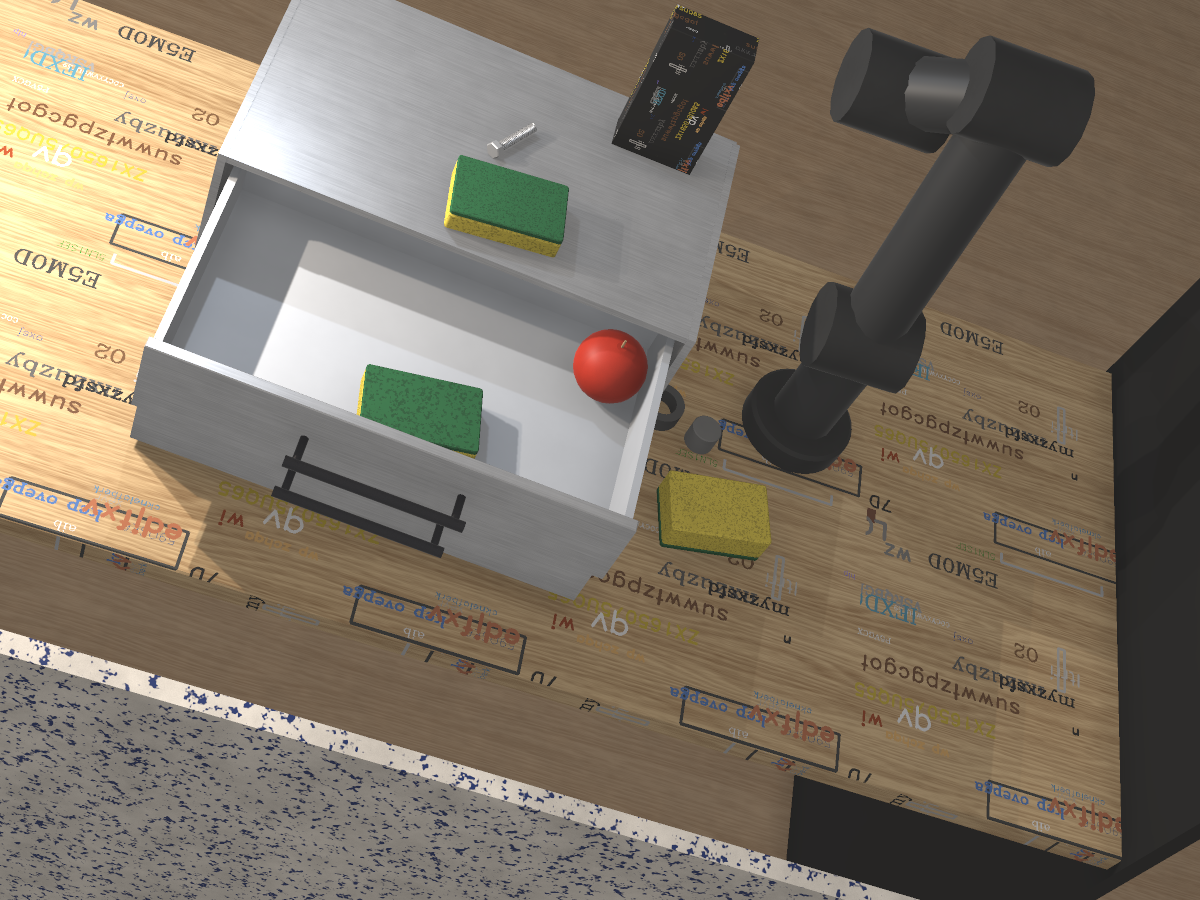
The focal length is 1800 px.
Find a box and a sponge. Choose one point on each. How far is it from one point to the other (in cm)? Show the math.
Box: at (685, 89), depth ≈ 176.0 cm
Sponge: at (423, 407), depth ≈ 167.8 cm
Offset across the image ≈ 40.0 cm
Depth offset = 176.0 − 167.8 = 8.2 cm
Distance = √(offset across the image² + depth offset²) = √(40.0² + 8.2²) = 40.8 cm
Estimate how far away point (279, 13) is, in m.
3.344
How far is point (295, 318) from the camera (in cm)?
171.7
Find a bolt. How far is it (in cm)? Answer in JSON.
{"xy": [509, 141], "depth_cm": 177.4}
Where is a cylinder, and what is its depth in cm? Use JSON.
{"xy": [702, 435], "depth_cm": 192.4}
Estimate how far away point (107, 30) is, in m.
1.980
